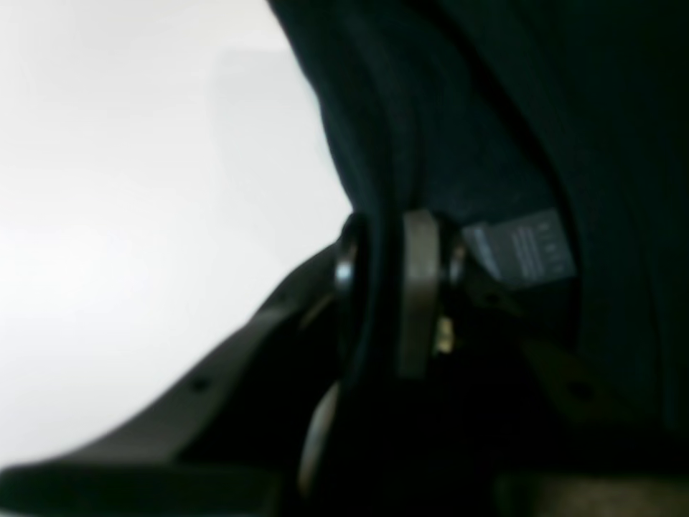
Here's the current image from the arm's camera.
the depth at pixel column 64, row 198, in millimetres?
96 mm
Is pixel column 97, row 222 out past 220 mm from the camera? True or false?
false
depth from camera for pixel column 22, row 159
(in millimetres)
95 mm
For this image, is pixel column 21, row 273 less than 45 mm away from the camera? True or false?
false
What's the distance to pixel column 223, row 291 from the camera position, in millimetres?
103 mm
